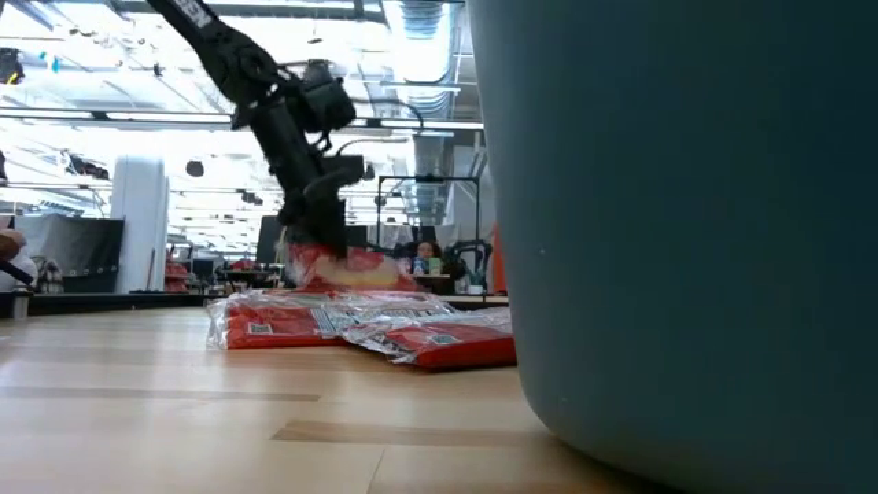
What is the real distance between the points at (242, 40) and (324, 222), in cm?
23.1
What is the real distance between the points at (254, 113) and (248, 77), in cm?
4.0
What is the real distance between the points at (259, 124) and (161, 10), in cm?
15.7
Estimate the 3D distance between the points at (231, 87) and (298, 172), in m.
0.127
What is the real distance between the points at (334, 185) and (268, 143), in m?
0.117
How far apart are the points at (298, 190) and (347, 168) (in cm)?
8.1
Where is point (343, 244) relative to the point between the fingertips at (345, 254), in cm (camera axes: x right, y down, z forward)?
0.0, -1.3, -0.8
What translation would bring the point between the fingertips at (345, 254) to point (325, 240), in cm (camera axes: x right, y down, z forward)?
-2.2, -1.8, -1.6
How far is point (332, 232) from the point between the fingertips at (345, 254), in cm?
3.7
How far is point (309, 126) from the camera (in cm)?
58.7
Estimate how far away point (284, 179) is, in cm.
55.6
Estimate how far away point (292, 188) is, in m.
0.548
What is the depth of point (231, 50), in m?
0.513
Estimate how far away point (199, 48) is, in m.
0.522
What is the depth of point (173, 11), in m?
0.495
